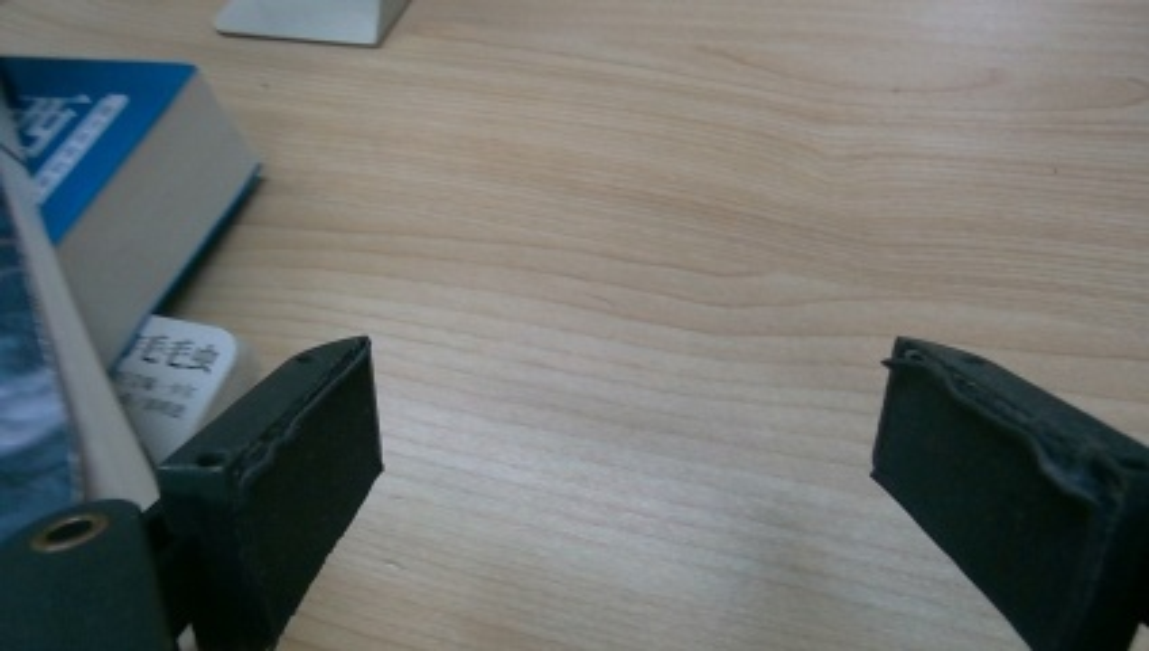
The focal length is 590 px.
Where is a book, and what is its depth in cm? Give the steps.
Position in the image: (136, 153)
Edges: (44, 217), (243, 138)
Span in pixels = √((243 − 44)² + (217 − 138)²) = 214 px
Physical span ≈ 6.1 cm
Distance from the camera = focal length × physical span / span in pixels = 590 × 6.1 / 214 = 16.8 cm
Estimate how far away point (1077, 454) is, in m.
0.062
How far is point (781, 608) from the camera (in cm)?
12.2
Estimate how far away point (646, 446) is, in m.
0.143
